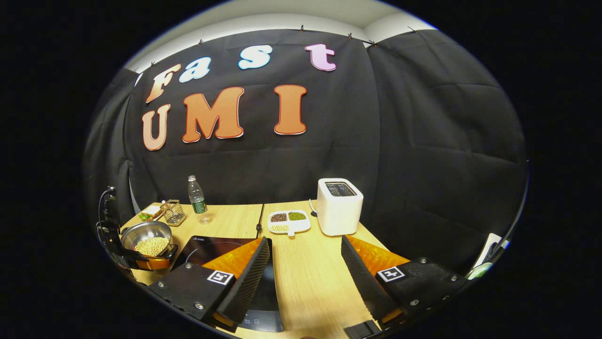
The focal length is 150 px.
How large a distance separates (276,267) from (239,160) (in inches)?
23.46

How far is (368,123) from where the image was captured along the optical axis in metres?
0.801

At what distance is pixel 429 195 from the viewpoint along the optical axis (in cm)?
54.0

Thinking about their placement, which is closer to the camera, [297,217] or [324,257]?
[324,257]

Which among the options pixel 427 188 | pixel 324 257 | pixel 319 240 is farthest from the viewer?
pixel 427 188

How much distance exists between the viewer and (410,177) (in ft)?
2.118

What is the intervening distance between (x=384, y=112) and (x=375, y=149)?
0.275 meters

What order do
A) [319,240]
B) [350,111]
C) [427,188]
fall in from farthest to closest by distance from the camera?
[350,111] > [427,188] > [319,240]

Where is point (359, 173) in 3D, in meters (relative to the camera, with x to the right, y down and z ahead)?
(0.340, 0.010, 0.864)

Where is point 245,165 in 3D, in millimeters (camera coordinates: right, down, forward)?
(-292, -38, 737)

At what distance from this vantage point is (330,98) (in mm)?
731

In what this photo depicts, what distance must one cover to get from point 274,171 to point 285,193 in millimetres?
152

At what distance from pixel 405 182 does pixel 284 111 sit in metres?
0.769

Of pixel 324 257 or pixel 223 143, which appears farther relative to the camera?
pixel 223 143

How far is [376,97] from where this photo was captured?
0.770 m

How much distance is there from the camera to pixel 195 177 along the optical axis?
27.31 inches

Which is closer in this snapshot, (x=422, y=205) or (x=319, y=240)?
(x=319, y=240)

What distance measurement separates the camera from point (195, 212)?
1.579 ft

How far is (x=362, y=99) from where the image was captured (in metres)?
0.760

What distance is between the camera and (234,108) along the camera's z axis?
0.649 m

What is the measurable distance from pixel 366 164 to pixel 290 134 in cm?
48.8

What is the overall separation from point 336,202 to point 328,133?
498 millimetres

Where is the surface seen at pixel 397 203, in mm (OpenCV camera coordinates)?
(540, 200, 719)
